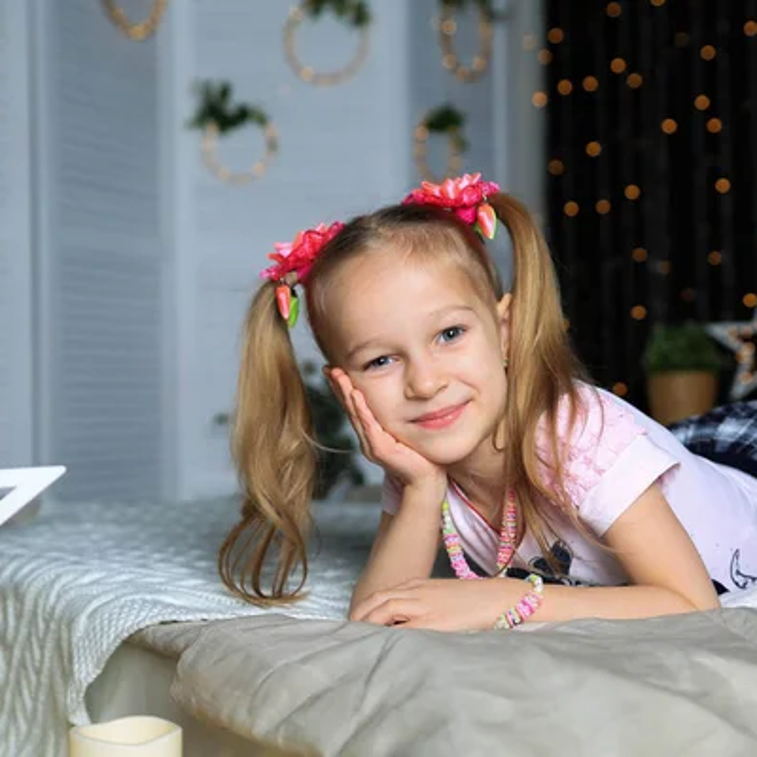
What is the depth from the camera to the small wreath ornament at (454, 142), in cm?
473.4
